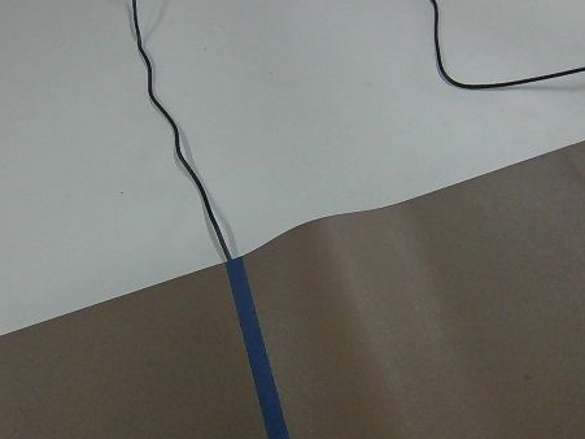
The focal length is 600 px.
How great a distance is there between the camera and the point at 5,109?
0.618 metres

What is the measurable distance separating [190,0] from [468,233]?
462 mm

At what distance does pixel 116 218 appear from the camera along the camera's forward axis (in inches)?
20.28

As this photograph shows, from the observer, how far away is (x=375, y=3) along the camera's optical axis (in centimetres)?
60.5

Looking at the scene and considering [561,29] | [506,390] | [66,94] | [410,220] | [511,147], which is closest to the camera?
[506,390]

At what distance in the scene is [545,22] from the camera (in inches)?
21.60

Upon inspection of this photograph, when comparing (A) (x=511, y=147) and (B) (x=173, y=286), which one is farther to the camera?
(A) (x=511, y=147)

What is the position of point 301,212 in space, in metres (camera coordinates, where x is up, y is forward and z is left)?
(0.006, 0.484, -0.007)

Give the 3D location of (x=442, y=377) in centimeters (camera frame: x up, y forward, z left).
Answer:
(-7.6, 28.5, -7.3)

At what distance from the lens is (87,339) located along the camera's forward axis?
0.334 m

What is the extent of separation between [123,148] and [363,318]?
334 millimetres

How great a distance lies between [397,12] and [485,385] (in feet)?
1.377

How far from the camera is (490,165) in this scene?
0.474 meters

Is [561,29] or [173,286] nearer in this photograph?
[173,286]

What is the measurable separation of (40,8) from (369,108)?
0.414 meters

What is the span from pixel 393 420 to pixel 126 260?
28.4cm

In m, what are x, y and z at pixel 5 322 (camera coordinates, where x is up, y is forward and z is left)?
(-0.081, 0.478, 0.223)

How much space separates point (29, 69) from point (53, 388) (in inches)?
17.00

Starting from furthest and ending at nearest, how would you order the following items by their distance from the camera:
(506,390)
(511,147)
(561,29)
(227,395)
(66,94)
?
1. (66,94)
2. (561,29)
3. (511,147)
4. (227,395)
5. (506,390)

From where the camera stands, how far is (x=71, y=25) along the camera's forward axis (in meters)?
0.674

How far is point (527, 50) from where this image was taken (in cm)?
53.5

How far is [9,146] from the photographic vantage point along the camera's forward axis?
1.928ft

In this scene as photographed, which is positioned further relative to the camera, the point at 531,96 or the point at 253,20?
the point at 253,20
